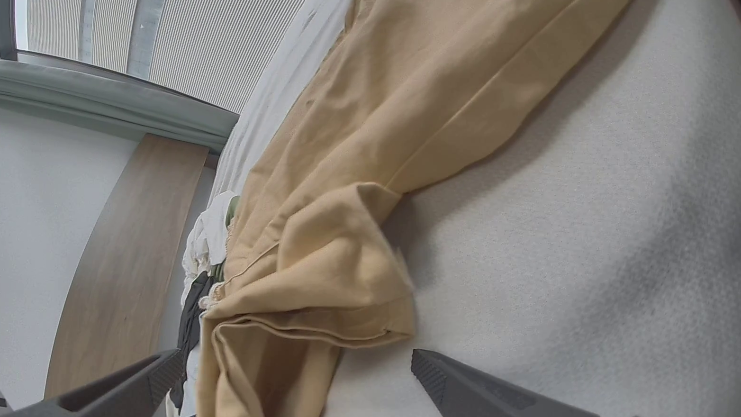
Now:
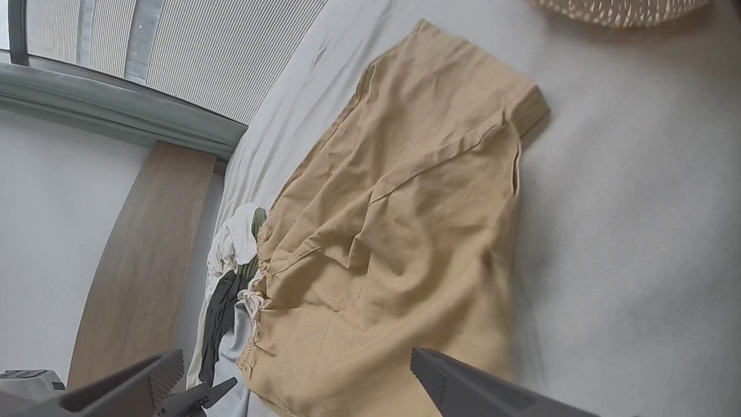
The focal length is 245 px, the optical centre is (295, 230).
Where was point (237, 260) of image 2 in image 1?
[210, 259]
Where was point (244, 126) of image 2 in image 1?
[237, 115]
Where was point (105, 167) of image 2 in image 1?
[91, 161]
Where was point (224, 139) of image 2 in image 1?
[217, 129]
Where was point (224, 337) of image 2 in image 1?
[192, 352]
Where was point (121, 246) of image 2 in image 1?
[102, 244]
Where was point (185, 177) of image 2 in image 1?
[173, 171]
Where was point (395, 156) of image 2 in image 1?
[407, 68]
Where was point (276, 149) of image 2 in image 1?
[259, 127]
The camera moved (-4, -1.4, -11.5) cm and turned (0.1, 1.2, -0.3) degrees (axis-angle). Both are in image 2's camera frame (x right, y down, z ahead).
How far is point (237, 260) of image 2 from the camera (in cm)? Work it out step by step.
In image 1: (210, 259)
Lens distortion: small
Without the rotation = (210, 259) rotated by (-0.1, -1.2, 0.3) degrees = (204, 259)
Disparity in x = 204 − 237 = -33 px
Pixels from centre = 204 − 295 = -91 px
Depth = (focal length × move right − pixels from centre × move ahead) / disparity = (245 × (-4) − (-91) × (-11.5)) / (-33) = (-980 − 1046.5) / (-33) = -2026.5 / (-33) = 61.4 cm
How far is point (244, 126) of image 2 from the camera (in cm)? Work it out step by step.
In image 1: (237, 115)
Lens distortion: too large to triangulate
Depth by eye ≈ 131.3 cm
